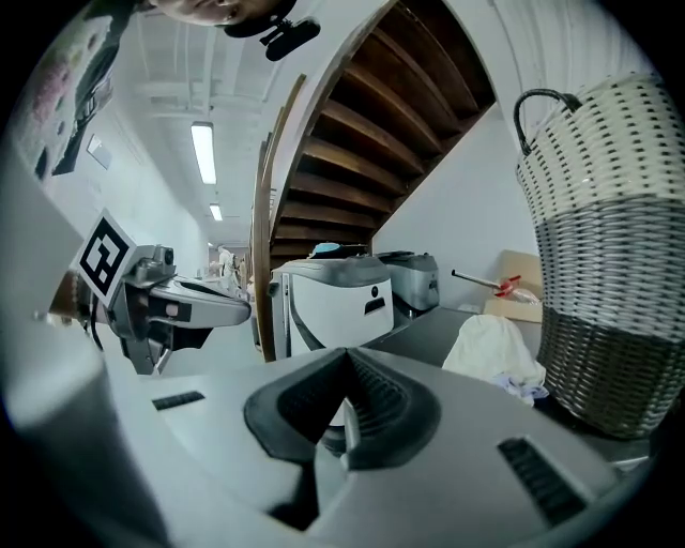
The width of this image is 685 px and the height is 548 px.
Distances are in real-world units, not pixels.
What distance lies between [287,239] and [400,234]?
4.017 ft

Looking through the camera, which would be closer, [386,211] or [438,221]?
[438,221]

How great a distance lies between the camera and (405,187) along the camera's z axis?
1.565 meters

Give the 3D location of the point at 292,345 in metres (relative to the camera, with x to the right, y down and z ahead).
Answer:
(-0.273, 0.377, 0.745)

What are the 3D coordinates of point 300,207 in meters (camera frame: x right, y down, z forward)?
(-0.417, -0.564, 1.350)

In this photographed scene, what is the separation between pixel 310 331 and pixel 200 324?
0.581 metres

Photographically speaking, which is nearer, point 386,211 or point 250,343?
point 386,211

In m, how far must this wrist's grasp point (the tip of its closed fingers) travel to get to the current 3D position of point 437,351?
0.342

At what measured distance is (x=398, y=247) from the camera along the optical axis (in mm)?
1782

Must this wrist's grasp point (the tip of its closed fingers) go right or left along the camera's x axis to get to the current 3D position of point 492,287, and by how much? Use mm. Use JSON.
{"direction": "right", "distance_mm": 843}

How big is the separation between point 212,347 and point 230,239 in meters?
3.683

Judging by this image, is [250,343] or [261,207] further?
[250,343]

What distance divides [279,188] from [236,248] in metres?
4.528

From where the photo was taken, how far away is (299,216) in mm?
1357

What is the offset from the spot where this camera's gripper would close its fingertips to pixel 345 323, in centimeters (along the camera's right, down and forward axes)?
(-0.1, 16.4, 52.8)

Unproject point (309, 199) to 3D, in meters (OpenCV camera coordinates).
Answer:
(-0.336, -0.638, 1.365)

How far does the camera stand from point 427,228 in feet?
4.914

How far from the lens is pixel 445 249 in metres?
1.383

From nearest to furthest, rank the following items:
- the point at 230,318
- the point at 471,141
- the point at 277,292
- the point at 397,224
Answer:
the point at 230,318 → the point at 277,292 → the point at 471,141 → the point at 397,224

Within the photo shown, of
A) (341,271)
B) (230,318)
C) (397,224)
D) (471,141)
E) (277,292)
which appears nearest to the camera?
(230,318)

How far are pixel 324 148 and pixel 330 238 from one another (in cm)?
97.8

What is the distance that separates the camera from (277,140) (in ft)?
3.410

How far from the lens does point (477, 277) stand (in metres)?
1.183

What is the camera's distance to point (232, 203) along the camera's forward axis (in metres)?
3.082

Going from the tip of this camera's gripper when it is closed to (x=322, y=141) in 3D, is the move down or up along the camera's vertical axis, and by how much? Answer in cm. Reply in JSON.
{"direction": "up", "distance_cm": 95.2}

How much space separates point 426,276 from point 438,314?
63.6 centimetres

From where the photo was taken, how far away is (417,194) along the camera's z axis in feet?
4.985
